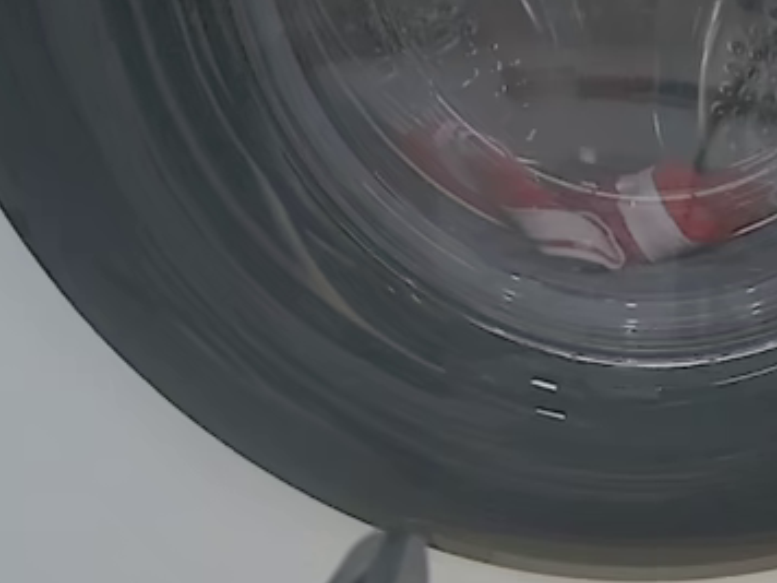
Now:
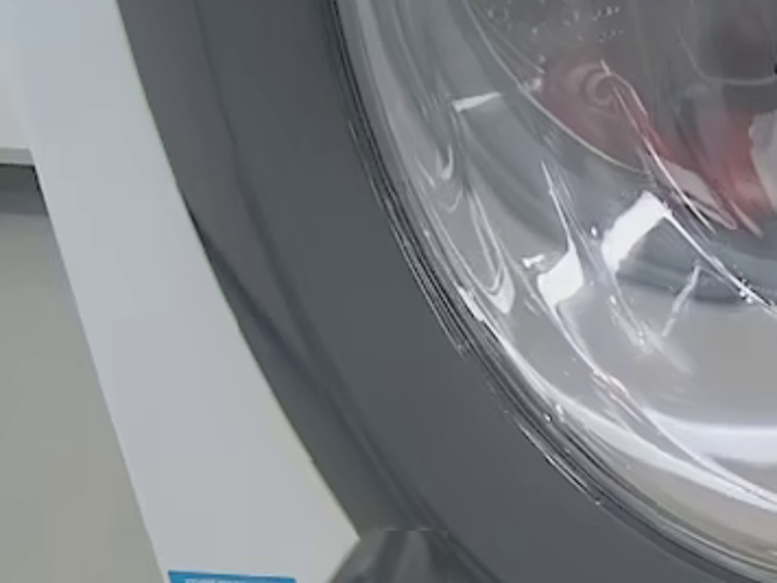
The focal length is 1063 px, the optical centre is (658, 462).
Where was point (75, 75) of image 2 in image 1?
out of view
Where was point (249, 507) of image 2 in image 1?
[113, 576]
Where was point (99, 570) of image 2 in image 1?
out of view
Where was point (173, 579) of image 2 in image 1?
out of view
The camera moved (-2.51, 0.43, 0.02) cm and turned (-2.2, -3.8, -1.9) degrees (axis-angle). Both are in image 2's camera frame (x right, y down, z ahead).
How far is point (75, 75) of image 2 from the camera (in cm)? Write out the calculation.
Match in image 1: out of view, so can't triangulate
Estimated depth ≈ 36.8 cm
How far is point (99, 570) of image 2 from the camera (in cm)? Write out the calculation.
Match in image 1: out of view, so can't triangulate
Estimated depth ≈ 70.2 cm
